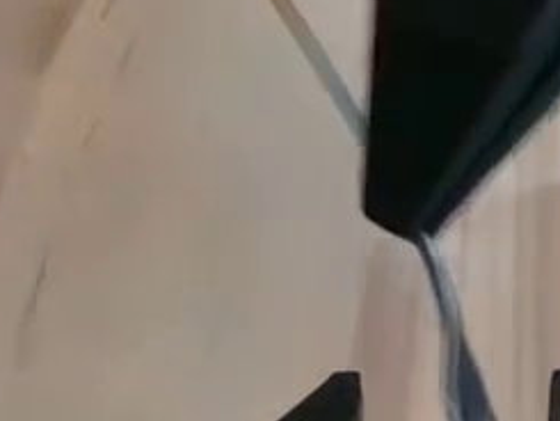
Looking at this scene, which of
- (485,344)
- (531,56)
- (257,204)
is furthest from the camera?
(485,344)

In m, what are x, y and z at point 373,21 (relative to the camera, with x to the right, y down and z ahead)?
(0.016, -0.032, 0.128)

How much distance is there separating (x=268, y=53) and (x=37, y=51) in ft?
0.246

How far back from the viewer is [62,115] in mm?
187

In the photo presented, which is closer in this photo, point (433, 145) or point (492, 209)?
point (433, 145)

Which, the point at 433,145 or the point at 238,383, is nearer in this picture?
the point at 433,145

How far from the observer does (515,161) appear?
0.326 m

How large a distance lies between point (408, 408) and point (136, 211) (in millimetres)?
109

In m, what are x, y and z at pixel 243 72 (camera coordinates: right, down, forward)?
(-0.010, -0.041, 0.231)

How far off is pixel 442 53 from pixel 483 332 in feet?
0.577

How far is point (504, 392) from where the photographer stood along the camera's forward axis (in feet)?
0.897

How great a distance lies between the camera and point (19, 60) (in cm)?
18.4

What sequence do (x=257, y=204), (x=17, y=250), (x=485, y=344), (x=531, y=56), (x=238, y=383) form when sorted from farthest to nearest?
(x=485, y=344)
(x=257, y=204)
(x=238, y=383)
(x=17, y=250)
(x=531, y=56)

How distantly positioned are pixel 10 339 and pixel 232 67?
0.103 m

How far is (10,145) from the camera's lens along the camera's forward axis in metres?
0.177

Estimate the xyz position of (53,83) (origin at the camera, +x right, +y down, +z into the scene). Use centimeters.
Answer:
(-5.2, -2.9, 18.8)

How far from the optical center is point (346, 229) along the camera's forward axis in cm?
24.0

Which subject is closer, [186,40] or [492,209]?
[186,40]

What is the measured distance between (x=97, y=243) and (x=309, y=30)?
4.47 inches

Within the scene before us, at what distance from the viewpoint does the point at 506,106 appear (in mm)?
123

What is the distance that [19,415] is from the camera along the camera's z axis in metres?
0.160

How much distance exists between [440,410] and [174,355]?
0.343 ft

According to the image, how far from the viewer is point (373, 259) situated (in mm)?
245
